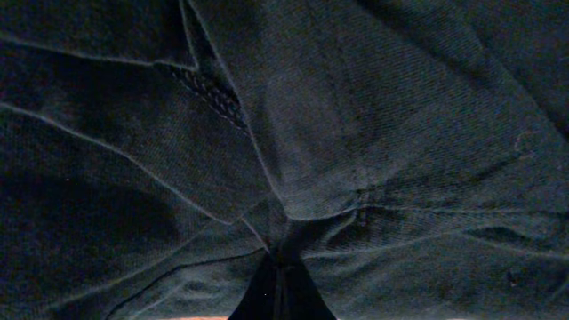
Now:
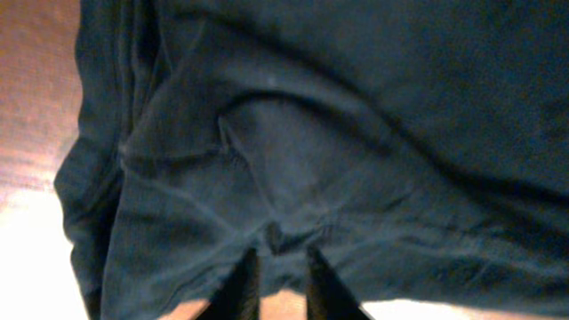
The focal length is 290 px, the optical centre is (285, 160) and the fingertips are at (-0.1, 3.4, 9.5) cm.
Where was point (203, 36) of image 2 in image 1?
out of view
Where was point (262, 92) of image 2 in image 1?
out of view
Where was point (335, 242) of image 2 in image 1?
[376, 236]
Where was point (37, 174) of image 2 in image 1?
out of view
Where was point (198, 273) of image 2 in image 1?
[149, 281]
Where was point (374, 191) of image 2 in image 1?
[457, 149]
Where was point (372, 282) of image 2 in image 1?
[416, 292]
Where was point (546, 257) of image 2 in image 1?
out of view
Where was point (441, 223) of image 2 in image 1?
[558, 207]
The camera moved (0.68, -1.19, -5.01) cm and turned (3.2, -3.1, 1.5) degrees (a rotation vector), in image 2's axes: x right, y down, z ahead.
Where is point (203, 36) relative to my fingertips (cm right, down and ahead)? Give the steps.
Match in image 1: out of view, so can't triangulate
Depth by eye ≈ 10.8 cm
Right of the camera = (x - centre x) * depth / focal length = (203 - 285) * 10.8 / 290 = -3.1 cm
Down from the camera = (y - centre y) * depth / focal length = (36 - 160) * 10.8 / 290 = -4.6 cm
Offset = (right, down, depth) - fingertips = (-3.1, -4.6, 10.8) - (-0.1, 3.4, 9.5) = (-3.0, -8.0, 1.3) cm
Between the fingers? no
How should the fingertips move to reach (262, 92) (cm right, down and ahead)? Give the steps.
Match in image 1: out of view, so can't triangulate
Depth by eye ≈ 11.1 cm
Right of the camera = (x - centre x) * depth / focal length = (262 - 285) * 11.1 / 290 = -0.9 cm
Down from the camera = (y - centre y) * depth / focal length = (92 - 160) * 11.1 / 290 = -2.6 cm
Offset = (right, down, depth) - fingertips = (-0.9, -2.6, 11.1) - (-0.1, 3.4, 9.5) = (-0.8, -6.0, 1.6) cm
Between the fingers? no
